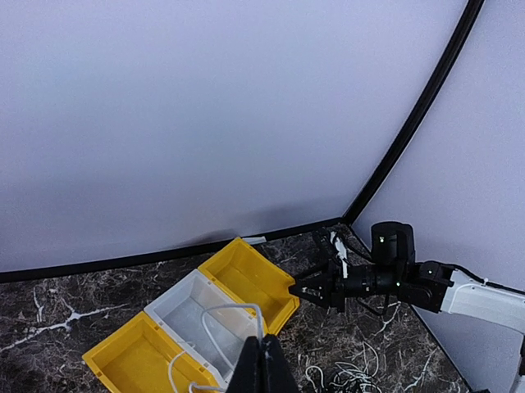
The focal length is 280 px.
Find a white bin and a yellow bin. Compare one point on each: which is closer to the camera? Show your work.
White bin: at (177, 309), depth ≈ 47.2 cm
Yellow bin: at (238, 269), depth ≈ 58.1 cm
Comparison: 47.2 < 58.1
Closer to the camera: white bin
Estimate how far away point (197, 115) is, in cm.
39.7
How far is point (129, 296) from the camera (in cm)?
45.6
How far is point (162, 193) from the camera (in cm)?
46.9
